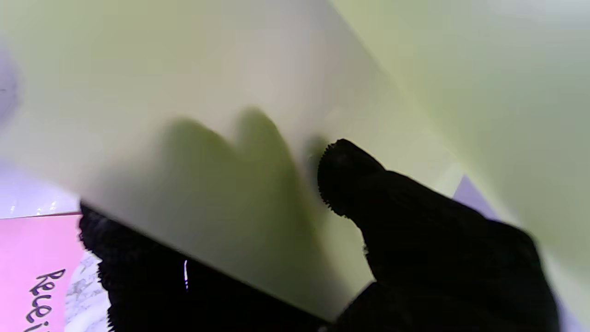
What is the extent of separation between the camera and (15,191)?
0.14m

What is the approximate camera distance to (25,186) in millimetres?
140

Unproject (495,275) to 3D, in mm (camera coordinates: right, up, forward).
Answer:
(43, -22, 51)

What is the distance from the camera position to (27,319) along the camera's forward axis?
0.16m

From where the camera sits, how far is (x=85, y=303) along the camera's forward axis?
19.6 cm

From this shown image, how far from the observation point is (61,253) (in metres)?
0.17

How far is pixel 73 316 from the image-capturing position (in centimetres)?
18.8

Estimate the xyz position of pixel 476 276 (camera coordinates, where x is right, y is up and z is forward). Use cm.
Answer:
(3.9, -2.3, 5.2)

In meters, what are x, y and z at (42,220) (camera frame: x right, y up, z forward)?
(-0.152, -0.032, 0.153)

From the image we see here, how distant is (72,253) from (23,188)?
0.06 meters

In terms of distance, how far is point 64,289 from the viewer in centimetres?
17.8

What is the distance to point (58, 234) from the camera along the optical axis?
16.4 cm

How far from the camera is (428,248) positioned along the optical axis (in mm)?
58

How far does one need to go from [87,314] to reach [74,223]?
0.09m
